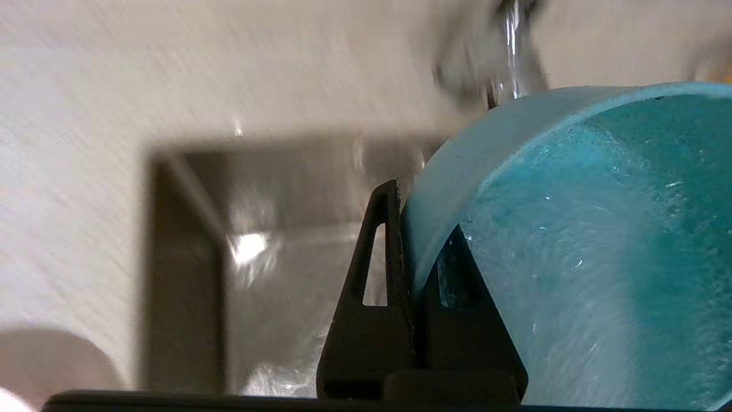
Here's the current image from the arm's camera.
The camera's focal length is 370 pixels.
In camera coordinates, the spot at (x=551, y=59) has a depth of 0.41 m.
Looking through the camera, the spot at (x=605, y=74) is about 0.42 m away.
The distance of the spot at (x=43, y=223) from the spot at (x=186, y=93) is about 0.14 m.
